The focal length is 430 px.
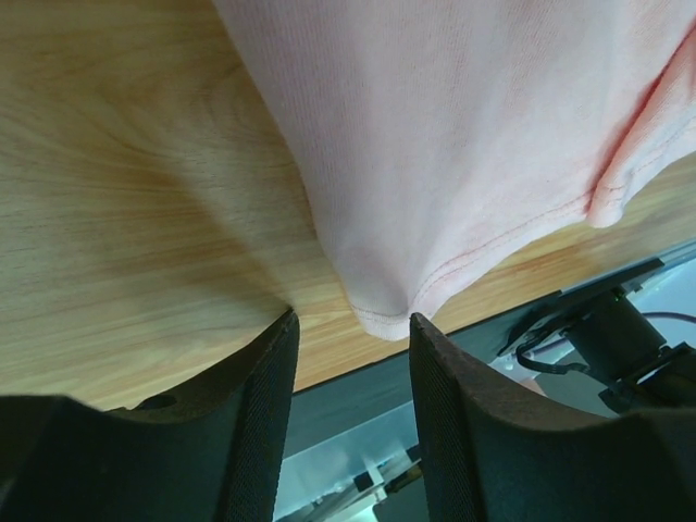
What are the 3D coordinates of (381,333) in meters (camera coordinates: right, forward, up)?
(0.010, 0.169, -0.027)

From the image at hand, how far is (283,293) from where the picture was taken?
13.5 cm

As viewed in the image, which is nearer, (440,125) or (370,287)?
(440,125)

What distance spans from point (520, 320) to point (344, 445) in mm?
192

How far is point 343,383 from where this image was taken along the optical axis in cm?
24.1

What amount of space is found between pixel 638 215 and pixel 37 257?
1.009 feet

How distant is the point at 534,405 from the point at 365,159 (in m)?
0.06

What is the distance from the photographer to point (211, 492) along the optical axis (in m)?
0.06

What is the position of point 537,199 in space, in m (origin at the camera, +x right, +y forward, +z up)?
(0.066, 0.153, 0.023)

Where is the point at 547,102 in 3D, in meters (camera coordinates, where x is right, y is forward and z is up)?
(0.052, 0.113, 0.043)

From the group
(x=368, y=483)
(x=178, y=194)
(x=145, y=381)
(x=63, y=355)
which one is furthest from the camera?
(x=368, y=483)

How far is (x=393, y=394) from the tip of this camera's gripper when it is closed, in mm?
185

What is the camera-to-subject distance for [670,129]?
13.8 centimetres

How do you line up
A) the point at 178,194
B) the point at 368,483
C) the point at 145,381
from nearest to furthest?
the point at 178,194, the point at 145,381, the point at 368,483

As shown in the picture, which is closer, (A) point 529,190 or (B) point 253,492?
(B) point 253,492

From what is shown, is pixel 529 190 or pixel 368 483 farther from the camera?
pixel 368 483

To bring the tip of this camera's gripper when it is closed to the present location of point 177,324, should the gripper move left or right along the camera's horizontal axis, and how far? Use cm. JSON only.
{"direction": "left", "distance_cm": 5.0}

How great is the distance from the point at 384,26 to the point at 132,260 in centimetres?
7.1

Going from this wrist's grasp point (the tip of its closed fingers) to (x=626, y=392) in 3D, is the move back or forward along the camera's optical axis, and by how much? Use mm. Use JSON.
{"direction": "forward", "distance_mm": 186}

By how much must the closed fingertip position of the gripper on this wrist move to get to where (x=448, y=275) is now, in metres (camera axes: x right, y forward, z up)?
(0.037, 0.016, 0.016)

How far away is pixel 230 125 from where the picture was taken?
7.8 centimetres

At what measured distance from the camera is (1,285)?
8.2cm

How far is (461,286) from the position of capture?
0.17 meters

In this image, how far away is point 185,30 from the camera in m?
0.06

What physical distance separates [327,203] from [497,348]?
30.7cm

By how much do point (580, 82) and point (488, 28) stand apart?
41 millimetres

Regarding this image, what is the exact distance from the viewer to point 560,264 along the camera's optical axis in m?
0.27
